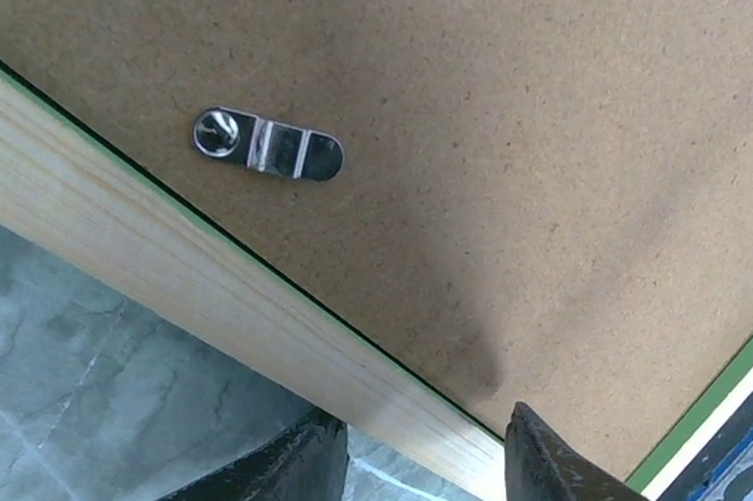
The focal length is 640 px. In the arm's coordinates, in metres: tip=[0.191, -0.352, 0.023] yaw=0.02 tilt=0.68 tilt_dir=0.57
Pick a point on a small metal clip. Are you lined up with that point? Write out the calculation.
Small metal clip: at (275, 149)
Where the gripper would land if lowered straight down: (423, 411)
Error right in the picture ≈ -0.030 m
Error up in the picture ≈ 0.067 m
Picture right, in the arm's axes = (cos(yaw), sin(yaw)) = (cos(0.02), sin(0.02)) = (1.000, 0.020)
Picture up, in the arm's axes = (-sin(yaw), cos(yaw)) = (-0.020, 1.000)
Move = error right × picture right + error up × picture up = -0.030 × (1.000, 0.020) + 0.067 × (-0.020, 1.000) = (-0.031, 0.066) m
Goal = tip + move = (0.191, -0.352) + (-0.031, 0.066) = (0.160, -0.286) m
Distance to move = √((-0.031)² + 0.066²) = 0.073 m
Lined up (within 0.02 m)? 0.073 ≥ 0.02, so no
